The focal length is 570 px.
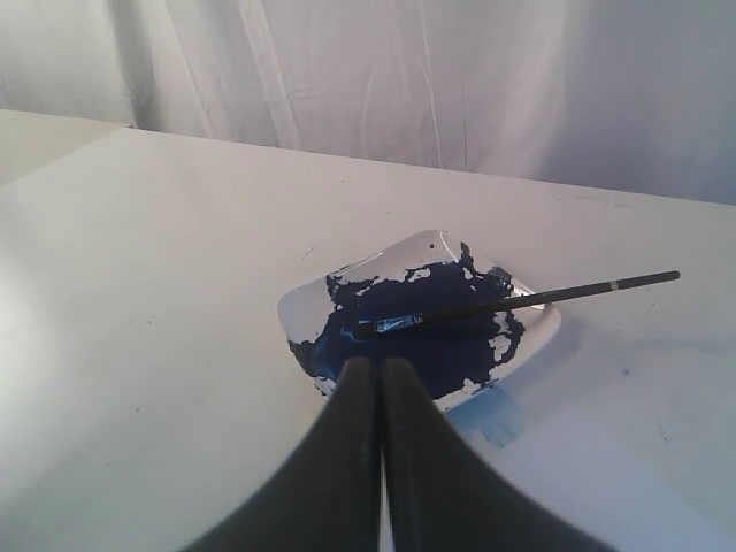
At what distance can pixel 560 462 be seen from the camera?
0.442m

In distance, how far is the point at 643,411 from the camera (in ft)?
1.544

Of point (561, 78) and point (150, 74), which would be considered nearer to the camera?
point (561, 78)

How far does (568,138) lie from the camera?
0.811 m

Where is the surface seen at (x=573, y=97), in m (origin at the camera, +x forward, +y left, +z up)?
(0.777, -0.281, 0.209)

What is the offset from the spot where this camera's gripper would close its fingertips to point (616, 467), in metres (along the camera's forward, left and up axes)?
(0.313, -0.187, -0.130)

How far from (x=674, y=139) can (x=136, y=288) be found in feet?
2.351

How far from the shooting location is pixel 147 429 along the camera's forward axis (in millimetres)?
531

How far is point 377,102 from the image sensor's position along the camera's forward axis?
0.985 m

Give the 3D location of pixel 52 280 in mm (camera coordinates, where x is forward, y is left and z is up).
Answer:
(776, 427, -40)

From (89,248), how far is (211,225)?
179mm

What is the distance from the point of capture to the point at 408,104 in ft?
3.107

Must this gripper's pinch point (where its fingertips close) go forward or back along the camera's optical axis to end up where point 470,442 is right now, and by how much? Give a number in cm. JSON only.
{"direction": "forward", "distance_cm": 34.9}

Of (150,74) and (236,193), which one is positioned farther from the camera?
(150,74)

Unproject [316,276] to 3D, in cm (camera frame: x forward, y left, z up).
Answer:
(69.3, 6.2, -3.2)

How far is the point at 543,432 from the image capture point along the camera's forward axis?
467 mm

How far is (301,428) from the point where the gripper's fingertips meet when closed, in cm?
41.0

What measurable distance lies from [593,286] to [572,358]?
0.074m

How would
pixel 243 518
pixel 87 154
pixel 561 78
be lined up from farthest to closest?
pixel 87 154 → pixel 561 78 → pixel 243 518

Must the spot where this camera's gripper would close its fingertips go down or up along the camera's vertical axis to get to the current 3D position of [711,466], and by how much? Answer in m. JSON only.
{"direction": "down", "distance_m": 0.125}

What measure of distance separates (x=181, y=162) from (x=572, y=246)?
0.721 m

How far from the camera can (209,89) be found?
1239mm

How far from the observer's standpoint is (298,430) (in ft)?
1.654

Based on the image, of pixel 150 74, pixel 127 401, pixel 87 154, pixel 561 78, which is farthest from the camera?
pixel 150 74

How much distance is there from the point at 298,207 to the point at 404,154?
255mm

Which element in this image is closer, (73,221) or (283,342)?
(283,342)

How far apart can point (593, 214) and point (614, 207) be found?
30 mm
